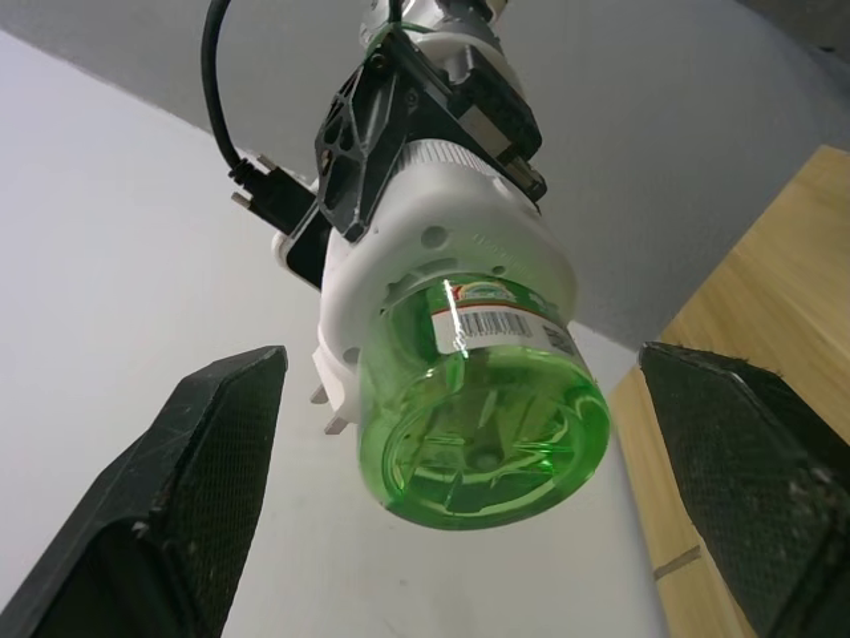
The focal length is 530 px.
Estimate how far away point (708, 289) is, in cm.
52.6
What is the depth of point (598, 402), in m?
0.094
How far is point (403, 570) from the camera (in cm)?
33.1
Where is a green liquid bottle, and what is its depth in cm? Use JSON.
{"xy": [485, 422], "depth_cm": 9.6}
